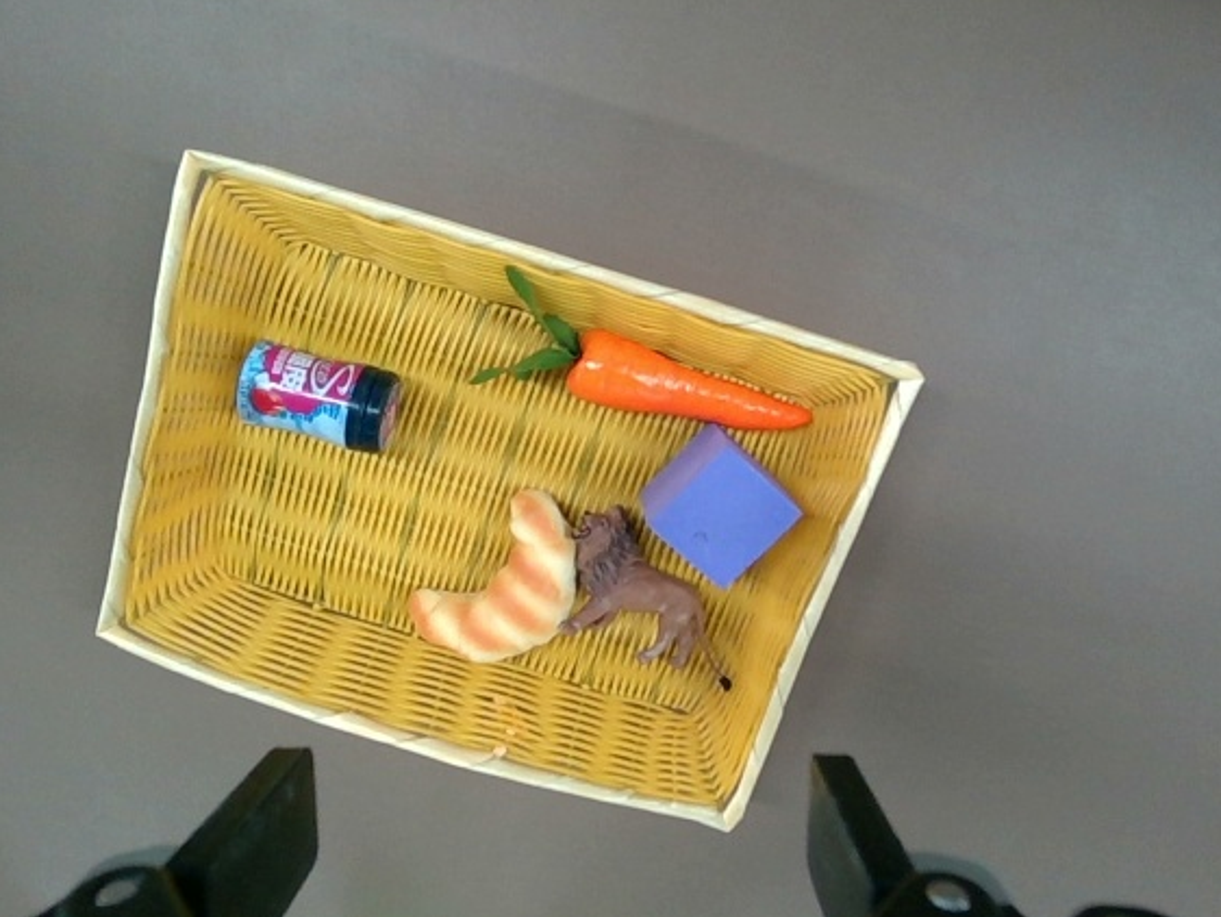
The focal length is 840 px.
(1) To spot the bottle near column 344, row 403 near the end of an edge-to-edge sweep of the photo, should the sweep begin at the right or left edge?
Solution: right
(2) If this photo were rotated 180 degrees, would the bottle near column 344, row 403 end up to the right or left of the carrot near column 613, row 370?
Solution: right
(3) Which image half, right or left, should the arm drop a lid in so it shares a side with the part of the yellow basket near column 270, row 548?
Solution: left
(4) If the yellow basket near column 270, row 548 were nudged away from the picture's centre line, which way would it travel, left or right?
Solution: left
